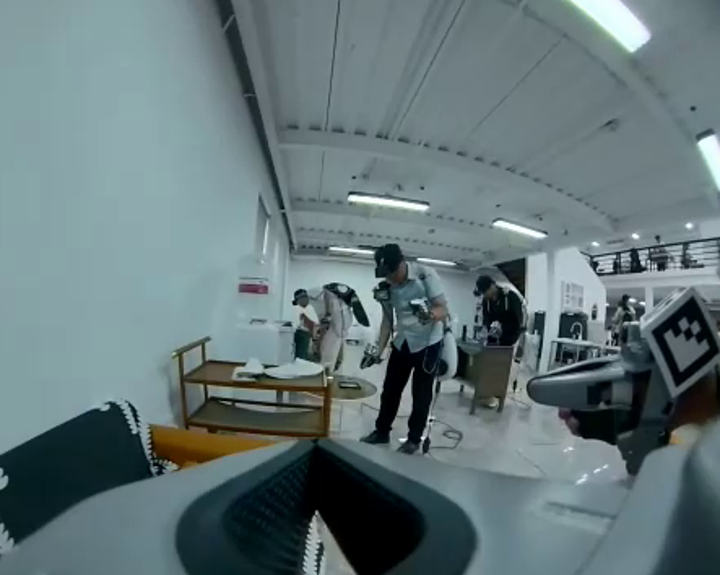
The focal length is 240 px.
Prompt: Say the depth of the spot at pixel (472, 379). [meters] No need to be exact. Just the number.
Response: 2.53

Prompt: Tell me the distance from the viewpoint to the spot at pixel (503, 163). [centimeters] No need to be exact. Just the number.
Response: 273

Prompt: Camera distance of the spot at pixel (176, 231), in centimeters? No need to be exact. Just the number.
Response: 90

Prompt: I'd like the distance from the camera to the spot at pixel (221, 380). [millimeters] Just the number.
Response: 828

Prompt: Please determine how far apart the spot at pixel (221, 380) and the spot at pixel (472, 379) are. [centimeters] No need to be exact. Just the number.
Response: 255

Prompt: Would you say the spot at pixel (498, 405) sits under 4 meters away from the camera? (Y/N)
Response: Y.

